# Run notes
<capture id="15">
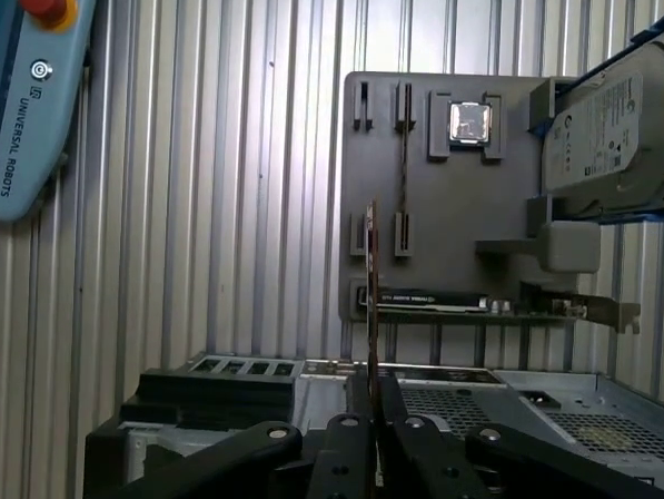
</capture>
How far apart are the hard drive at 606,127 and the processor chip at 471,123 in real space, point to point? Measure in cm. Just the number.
10.5
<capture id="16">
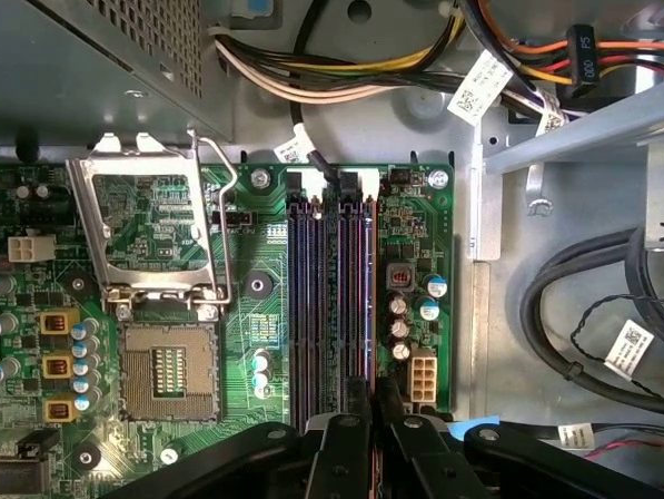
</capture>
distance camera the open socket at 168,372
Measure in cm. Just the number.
18.5
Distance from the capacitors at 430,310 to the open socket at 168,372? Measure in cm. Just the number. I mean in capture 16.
11.2
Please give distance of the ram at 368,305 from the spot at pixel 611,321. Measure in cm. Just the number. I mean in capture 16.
11.7
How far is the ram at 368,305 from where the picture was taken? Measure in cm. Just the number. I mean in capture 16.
16.7
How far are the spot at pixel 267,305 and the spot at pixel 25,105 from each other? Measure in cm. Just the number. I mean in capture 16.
10.5
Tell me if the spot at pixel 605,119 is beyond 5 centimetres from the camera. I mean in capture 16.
yes
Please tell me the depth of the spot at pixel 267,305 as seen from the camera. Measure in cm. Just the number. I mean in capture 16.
18.3
